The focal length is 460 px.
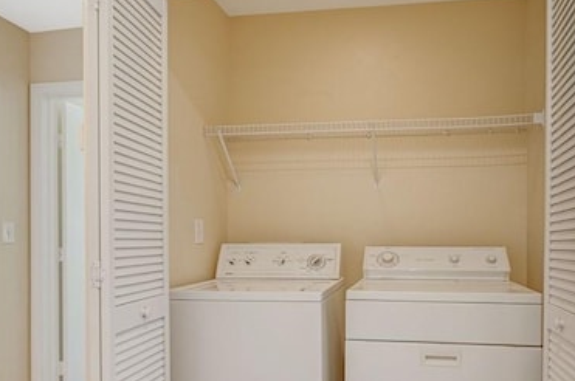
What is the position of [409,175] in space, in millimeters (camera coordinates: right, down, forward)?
(663, -76, 2408)

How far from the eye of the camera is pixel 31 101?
10.3 feet

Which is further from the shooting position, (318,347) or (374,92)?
(374,92)

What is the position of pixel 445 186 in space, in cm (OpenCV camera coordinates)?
(84, -2, 235)

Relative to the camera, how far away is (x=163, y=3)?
72.6 inches

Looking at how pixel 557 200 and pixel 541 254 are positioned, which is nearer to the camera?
pixel 557 200

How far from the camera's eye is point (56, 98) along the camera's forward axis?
10.3 feet

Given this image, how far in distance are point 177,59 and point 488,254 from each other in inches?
66.4

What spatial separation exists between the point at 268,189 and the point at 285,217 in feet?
0.60

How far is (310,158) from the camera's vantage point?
8.39ft

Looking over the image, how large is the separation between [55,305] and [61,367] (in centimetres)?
42

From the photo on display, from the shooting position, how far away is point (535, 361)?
4.90ft

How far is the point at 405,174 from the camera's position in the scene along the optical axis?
241cm

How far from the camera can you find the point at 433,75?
2.45 meters

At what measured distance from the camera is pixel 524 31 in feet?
7.60

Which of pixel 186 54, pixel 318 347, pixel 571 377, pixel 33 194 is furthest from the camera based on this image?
pixel 33 194

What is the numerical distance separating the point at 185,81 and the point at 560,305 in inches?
70.3

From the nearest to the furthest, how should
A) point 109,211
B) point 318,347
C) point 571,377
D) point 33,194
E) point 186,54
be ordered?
point 571,377, point 109,211, point 318,347, point 186,54, point 33,194

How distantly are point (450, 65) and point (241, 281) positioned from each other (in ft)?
5.17

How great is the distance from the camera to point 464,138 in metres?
2.33

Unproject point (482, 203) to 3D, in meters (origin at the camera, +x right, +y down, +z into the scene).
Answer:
(1.03, 0.07, 2.29)

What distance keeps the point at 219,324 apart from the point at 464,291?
3.20ft

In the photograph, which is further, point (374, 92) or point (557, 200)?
point (374, 92)
